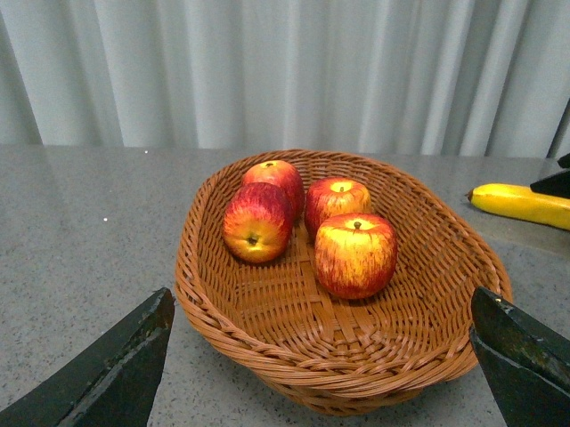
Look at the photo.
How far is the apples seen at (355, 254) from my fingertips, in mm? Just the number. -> 165
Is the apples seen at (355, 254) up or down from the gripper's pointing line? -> down
